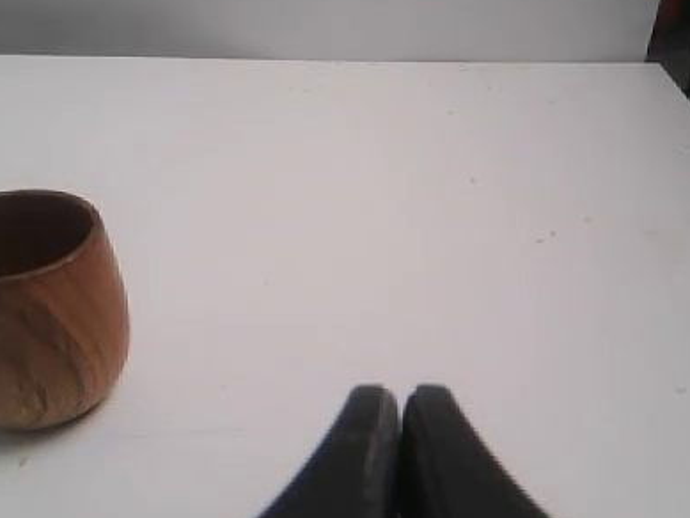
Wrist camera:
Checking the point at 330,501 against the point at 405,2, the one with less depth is the point at 330,501.
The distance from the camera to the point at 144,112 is 0.60 meters.
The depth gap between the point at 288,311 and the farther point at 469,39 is 0.27 meters.
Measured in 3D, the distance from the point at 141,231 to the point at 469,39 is 0.34 meters.
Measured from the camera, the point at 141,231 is 0.49 meters away.
